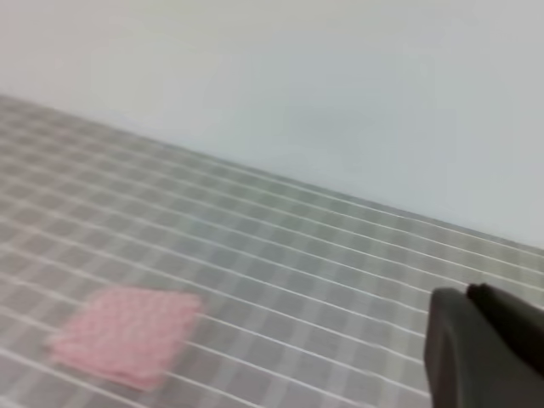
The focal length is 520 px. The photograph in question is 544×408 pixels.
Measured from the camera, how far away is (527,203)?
2.235 ft

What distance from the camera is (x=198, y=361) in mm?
461

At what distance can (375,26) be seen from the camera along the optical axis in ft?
2.073

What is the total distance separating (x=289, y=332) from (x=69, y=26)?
56.1 centimetres

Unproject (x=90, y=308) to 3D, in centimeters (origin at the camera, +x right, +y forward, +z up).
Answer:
(-16.4, 49.8, -8.6)

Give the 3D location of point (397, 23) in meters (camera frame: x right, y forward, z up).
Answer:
(0.161, 0.622, 0.233)

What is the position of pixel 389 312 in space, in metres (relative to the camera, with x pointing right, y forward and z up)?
(0.136, 0.555, -0.100)

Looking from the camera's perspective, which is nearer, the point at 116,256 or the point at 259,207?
the point at 116,256

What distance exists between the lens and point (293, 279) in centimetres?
58.0

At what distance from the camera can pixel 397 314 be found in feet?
1.814

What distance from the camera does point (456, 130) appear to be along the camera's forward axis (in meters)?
0.663

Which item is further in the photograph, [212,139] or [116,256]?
[212,139]

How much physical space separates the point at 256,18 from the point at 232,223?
268mm

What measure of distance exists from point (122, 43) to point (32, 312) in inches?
16.99

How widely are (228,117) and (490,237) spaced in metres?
0.405

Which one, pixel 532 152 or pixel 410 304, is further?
pixel 532 152

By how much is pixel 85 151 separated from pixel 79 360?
402mm

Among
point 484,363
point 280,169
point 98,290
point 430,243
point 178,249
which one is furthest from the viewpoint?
point 280,169

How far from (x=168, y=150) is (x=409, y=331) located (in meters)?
0.461

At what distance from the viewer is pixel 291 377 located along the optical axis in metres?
0.460

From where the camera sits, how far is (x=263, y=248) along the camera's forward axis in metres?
0.620

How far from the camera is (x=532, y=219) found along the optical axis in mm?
690

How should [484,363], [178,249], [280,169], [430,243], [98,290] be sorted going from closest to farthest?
[484,363], [98,290], [178,249], [430,243], [280,169]
